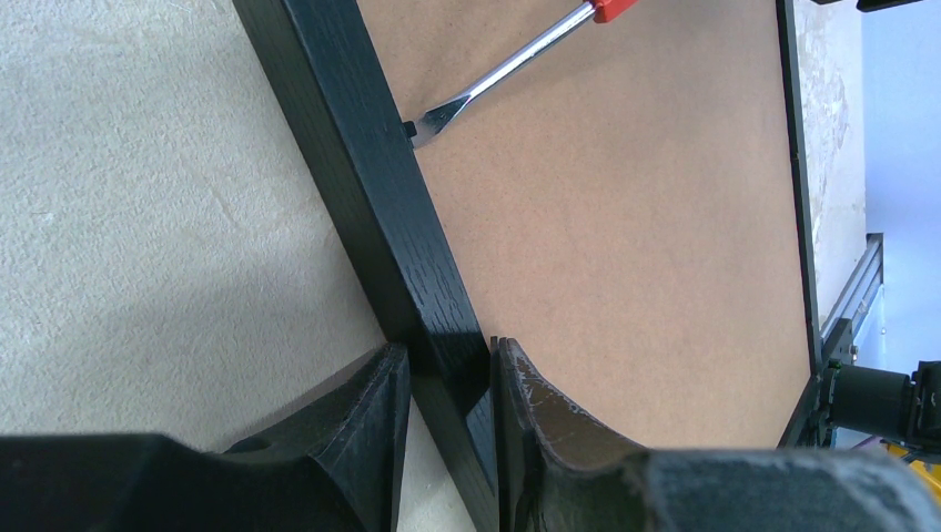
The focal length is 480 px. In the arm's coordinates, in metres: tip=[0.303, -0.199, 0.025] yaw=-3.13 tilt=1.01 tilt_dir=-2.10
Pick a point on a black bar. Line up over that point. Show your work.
Black bar: pixel (309, 36)
Going straight down, the gripper lands at: (452, 351)
Gap right in the picture ≈ -0.049 m
Gap up in the picture ≈ 0.080 m
Picture right, in the arm's axes = (cos(yaw), sin(yaw)) = (cos(-3.13), sin(-3.13)) = (-1.000, -0.012)
Picture up, in the arm's axes = (-sin(yaw), cos(yaw)) = (0.012, -1.000)
Move = gap right × picture right + gap up × picture up = -0.049 × (-1.000, -0.012) + 0.080 × (0.012, -1.000) = (0.050, -0.079) m
Goal = tip + move = (0.303, -0.199) + (0.050, -0.079) = (0.353, -0.278) m
Distance to move = √(0.050² + (-0.079)²) = 0.093 m
Lined up already (within 0.02 m)? 0.093 ≥ 0.02, so no
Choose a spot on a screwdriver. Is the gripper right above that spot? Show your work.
Screwdriver: pixel (423, 128)
Going straight down, the gripper lands at: (452, 351)
Gap right in the picture ≈ -0.010 m
Gap up in the picture ≈ 0.068 m
Picture right, in the arm's axes = (cos(yaw), sin(yaw)) = (cos(-3.13), sin(-3.13)) = (-1.000, -0.012)
Picture up, in the arm's axes = (-sin(yaw), cos(yaw)) = (0.012, -1.000)
Move = gap right × picture right + gap up × picture up = -0.010 × (-1.000, -0.012) + 0.068 × (0.012, -1.000) = (0.011, -0.068) m
Goal = tip + move = (0.303, -0.199) + (0.011, -0.068) = (0.314, -0.267) m
Distance to move = √(0.011² + (-0.068)²) = 0.069 m
Lined up (within 0.02 m)? 0.069 ≥ 0.02, so no
